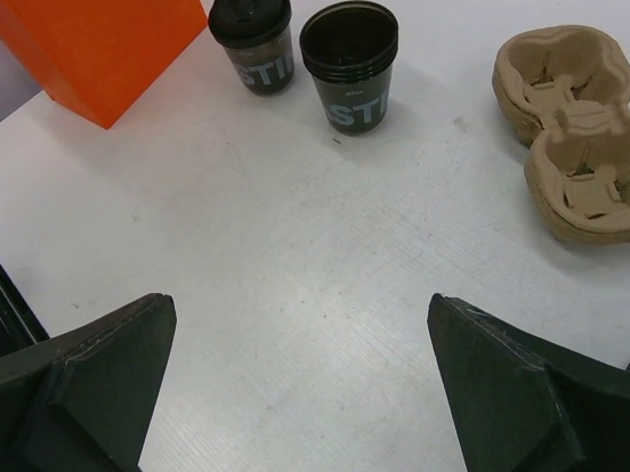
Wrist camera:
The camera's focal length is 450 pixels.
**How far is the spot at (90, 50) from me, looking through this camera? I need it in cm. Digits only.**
47.7

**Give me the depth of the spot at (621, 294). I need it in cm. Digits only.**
36.9

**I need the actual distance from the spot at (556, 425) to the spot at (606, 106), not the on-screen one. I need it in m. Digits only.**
0.399

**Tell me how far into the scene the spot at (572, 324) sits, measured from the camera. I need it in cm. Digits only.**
36.5

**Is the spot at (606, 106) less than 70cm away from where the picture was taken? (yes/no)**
Yes.

